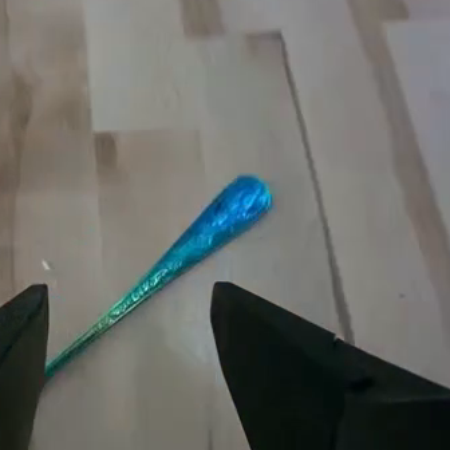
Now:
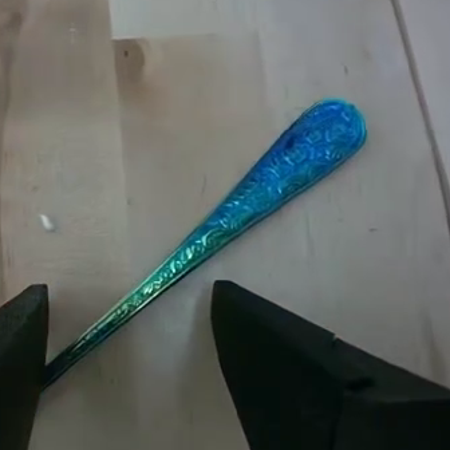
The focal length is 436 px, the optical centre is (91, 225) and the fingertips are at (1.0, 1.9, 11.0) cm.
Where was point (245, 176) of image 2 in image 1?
[186, 230]
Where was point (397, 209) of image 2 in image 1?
[293, 255]
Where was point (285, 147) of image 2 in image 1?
[215, 210]
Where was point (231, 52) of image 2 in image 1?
[179, 143]
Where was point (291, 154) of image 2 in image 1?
[218, 215]
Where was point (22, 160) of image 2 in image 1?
[29, 221]
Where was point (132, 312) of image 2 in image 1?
[104, 329]
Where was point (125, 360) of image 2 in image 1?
[106, 365]
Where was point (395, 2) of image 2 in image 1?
[299, 110]
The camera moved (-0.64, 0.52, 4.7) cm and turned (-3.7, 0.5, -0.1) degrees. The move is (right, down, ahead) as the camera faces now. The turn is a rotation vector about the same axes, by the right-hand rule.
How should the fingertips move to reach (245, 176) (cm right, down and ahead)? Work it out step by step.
Same point in image 1: (186, 230)
Lens distortion: small
With the camera's turn undone = (186, 230) rotated by (3.7, -0.5, 0.1) degrees = (182, 202)
Parallax in x = 182 - 245 = -63 px
Pixels from centre = 182 - 91 = 91 px
Depth = (focal length * move right - pixels from centre * move ahead) / parallax = (436 * (-0.64) - 91 * 4.7) / (-63) = (-279.04 - 427.7) / (-63) = -706.74 / (-63) = 11.2 cm
Right of the camera = (x - centre x) * depth / focal length = (245 - 91) * 11.2 / 436 = 4.0 cm
Down from the camera = (y - centre y) * depth / focal length = (176 - 225) * 11.2 / 436 = -1.3 cm
Offset = (right, down, depth) - fingertips = (4.0, -1.3, 11.2) - (1.0, 1.9, 11.0) = (3.0, -3.2, 0.2) cm
If I closed now, would that point be between the fingertips? no
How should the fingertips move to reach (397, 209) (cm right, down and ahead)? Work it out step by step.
Same point in image 1: (293, 255)
Lens distortion: small
With the camera's turn undone = (293, 255) rotated by (3.7, -0.5, 0.1) degrees = (288, 227)
Parallax in x = 288 - 397 = -109 px
Pixels from centre = 288 - 91 = 197 px
Depth = (focal length * move right - pixels from centre * move ahead) / parallax = (436 * (-0.64) - 197 * 4.7) / (-109) = (-279.04 - 925.9) / (-109) = -1204.94 / (-109) = 11.1 cm
Right of the camera = (x - centre x) * depth / focal length = (397 - 91) * 11.1 / 436 = 7.8 cm
Down from the camera = (y - centre y) * depth / focal length = (209 - 225) * 11.1 / 436 = -0.4 cm
Offset = (right, down, depth) - fingertips = (7.8, -0.4, 11.1) - (1.0, 1.9, 11.0) = (6.8, -2.3, 0.1) cm
If I closed now, would that point be between the fingertips? no
